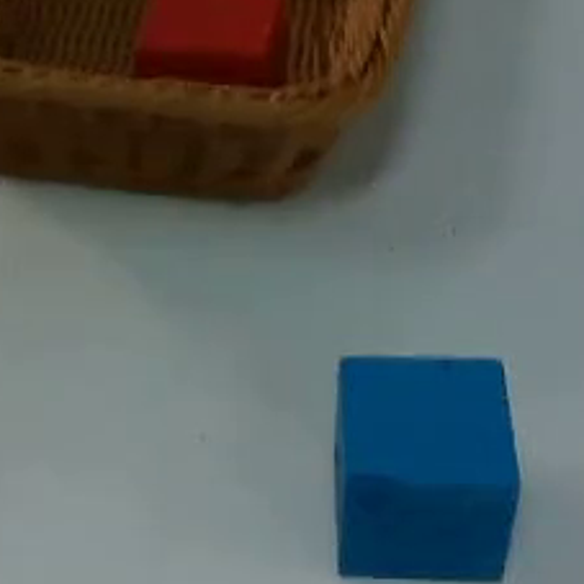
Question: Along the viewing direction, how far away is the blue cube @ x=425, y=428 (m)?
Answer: 0.455

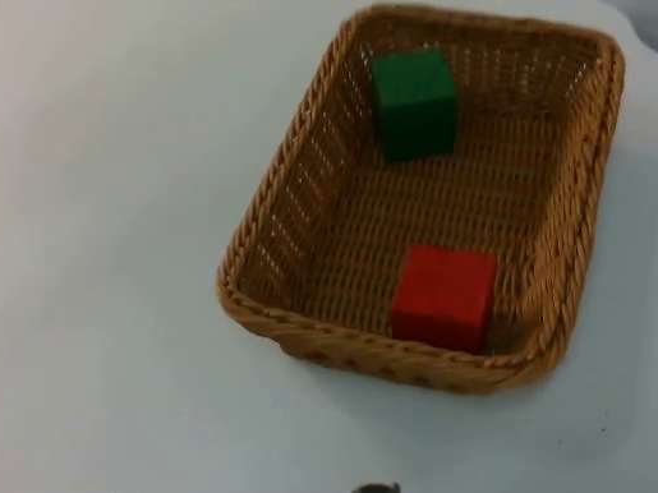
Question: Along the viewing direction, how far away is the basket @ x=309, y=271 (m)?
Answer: 0.505

